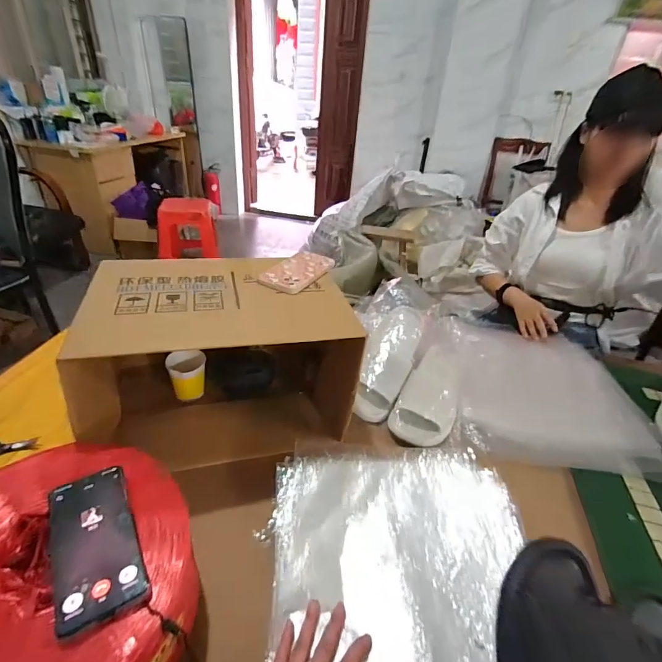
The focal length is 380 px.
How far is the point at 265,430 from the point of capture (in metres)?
0.775

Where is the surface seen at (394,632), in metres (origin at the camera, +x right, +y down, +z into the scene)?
(0.075, 0.357, 0.449)

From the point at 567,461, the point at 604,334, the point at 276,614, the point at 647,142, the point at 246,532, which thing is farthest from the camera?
the point at 604,334

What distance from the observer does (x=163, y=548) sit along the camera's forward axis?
406 mm

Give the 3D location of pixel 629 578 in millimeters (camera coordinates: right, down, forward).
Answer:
(402, 334, 510)

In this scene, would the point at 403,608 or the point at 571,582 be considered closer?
the point at 571,582

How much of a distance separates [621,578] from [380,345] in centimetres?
50.7

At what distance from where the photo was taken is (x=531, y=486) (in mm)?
674

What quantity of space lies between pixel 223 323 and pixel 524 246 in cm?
101.3

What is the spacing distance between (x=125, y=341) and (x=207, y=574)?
33.9 cm

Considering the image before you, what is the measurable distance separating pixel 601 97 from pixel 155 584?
1406mm

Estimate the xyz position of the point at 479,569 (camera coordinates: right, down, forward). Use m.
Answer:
(0.198, 0.317, 0.505)

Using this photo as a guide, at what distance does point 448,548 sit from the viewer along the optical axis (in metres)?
0.528

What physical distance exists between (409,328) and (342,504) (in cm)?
39.4

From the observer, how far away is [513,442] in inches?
28.96

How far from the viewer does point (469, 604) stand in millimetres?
472

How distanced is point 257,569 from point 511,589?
35.8 centimetres

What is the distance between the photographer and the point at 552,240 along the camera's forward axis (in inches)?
44.52

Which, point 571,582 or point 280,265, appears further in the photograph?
point 280,265

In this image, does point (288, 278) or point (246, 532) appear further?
point (288, 278)

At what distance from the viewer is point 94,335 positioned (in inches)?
19.79

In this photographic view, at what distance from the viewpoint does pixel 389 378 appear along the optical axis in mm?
761

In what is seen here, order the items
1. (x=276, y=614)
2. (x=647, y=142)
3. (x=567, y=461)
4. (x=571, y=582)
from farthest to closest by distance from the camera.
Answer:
(x=647, y=142) → (x=567, y=461) → (x=276, y=614) → (x=571, y=582)
